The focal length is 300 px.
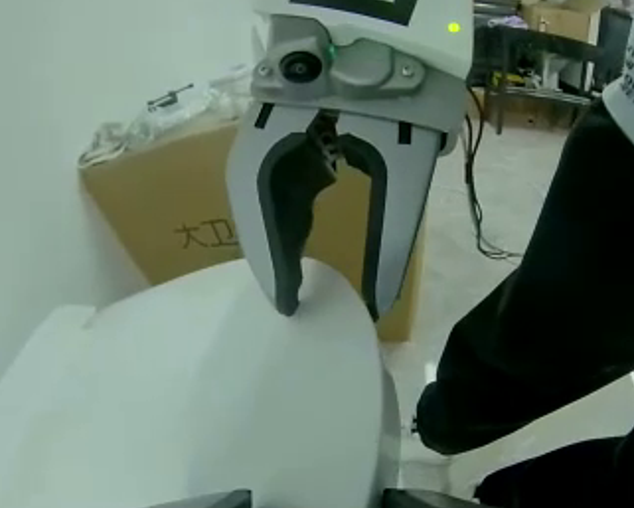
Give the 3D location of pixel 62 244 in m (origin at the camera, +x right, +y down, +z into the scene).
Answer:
(-0.610, -0.063, 0.616)

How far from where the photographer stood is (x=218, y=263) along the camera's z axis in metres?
0.784

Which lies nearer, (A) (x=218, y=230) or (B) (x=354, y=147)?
(B) (x=354, y=147)

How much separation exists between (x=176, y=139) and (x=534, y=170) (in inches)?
85.19

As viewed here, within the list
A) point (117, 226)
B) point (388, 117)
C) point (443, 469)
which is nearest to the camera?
point (388, 117)

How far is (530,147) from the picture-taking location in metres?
2.192

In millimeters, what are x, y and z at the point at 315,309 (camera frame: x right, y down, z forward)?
(-1, 30, 165)

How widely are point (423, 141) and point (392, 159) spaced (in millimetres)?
17

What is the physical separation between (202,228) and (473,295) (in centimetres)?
90.4

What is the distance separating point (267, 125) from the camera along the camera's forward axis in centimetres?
16.2

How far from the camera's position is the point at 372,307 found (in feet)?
0.478

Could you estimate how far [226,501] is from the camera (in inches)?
2.56

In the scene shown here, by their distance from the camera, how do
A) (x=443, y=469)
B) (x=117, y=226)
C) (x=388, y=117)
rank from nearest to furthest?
(x=388, y=117), (x=443, y=469), (x=117, y=226)

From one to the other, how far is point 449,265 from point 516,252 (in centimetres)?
36.5

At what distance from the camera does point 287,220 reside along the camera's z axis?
7.06 inches

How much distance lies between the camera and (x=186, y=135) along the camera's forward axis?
23.94 inches

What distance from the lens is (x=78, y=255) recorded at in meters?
0.653

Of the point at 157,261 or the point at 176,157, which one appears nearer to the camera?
the point at 176,157

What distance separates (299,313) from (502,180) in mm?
1980

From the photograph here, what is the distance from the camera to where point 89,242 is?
69.4 centimetres

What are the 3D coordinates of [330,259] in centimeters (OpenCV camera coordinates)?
(3.3, 1.3, 73.0)

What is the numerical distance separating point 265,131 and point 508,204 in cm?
171.4

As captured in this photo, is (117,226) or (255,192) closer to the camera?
(255,192)
